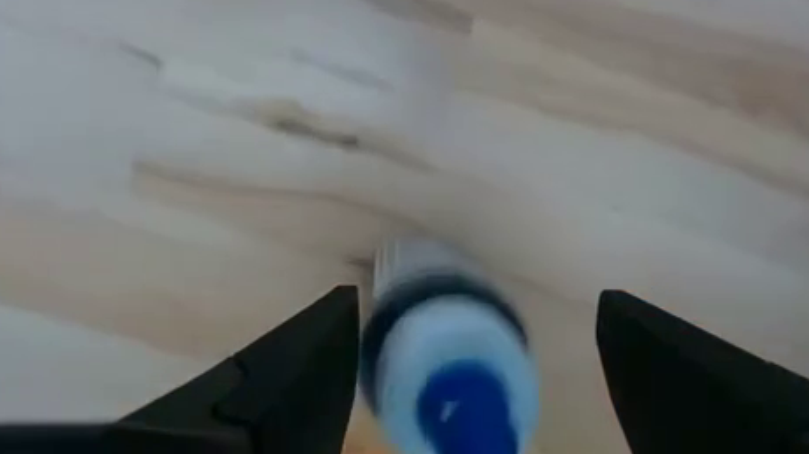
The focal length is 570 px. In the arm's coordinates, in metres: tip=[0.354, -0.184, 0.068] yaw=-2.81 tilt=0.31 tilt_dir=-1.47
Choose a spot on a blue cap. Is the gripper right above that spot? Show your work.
Blue cap: at (453, 377)
Going straight down, the gripper lands at: (483, 312)
Offset right in the picture ≈ -0.008 m
Offset up in the picture ≈ -0.006 m
Picture right, in the arm's axes = (cos(yaw), sin(yaw)) = (cos(-2.81), sin(-2.81)) = (-0.946, -0.326)
Picture up, in the arm's axes = (-sin(yaw), cos(yaw)) = (0.326, -0.946)
Move = offset right · picture right + offset up · picture up = -0.008 · (-0.946, -0.326) + (-0.006) · (0.326, -0.946) = (0.006, 0.008) m
Target = tip + move = (0.354, -0.184) + (0.006, 0.008) = (0.360, -0.176) m
Distance to move = √(0.006² + 0.008²) = 0.010 m
Lined up (within 0.02 m)? 0.010 < 0.02, so yes
